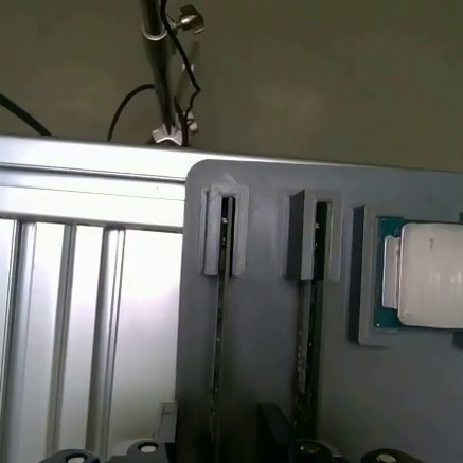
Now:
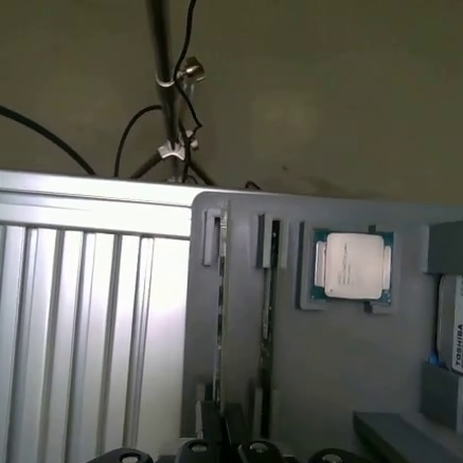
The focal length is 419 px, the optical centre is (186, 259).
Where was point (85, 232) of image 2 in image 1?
[20, 221]
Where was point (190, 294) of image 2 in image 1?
[183, 318]
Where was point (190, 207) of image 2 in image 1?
[184, 182]
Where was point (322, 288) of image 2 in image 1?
[394, 311]
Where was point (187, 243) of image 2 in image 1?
[178, 237]
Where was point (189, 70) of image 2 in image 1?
[184, 20]
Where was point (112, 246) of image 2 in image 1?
[62, 240]
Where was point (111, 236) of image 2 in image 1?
[61, 227]
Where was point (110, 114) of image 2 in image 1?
[102, 100]
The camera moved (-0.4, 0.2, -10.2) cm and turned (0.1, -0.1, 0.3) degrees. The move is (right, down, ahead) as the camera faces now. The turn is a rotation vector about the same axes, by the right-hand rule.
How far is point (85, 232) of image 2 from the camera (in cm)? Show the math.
Same point in image 1: (20, 221)
Lens distortion: small
Corrected for the turn = (20, 221) rotated by (-0.1, 0.1, -0.3) degrees = (21, 223)
Parallax in x = 21 - 85 = -64 px
Pixels from centre = 21 - 186 = -165 px
Depth = (focal length × move right - pixels from centre × move ahead) / parallax = (419 × (-0.4) - (-165) × (-10.2)) / (-64) = (-167.6 - 1683) / (-64) = -1850.6 / (-64) = 28.9 cm
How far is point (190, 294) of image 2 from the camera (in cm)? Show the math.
Same point in image 1: (183, 318)
Lens distortion: small
Corrected for the turn = (183, 318) rotated by (-0.1, 0.1, -0.3) degrees = (184, 319)
Parallax in y = 319 - 294 = 25 px
Pixels from centre = 319 - 259 = 60 px
Depth = (focal length × move down - pixels from centre × move ahead) / parallax = (419 × 0.2 - 60 × (-10.2)) / 25 = (83.8 - (-612)) / 25 = 695.8 / 25 = 27.8 cm
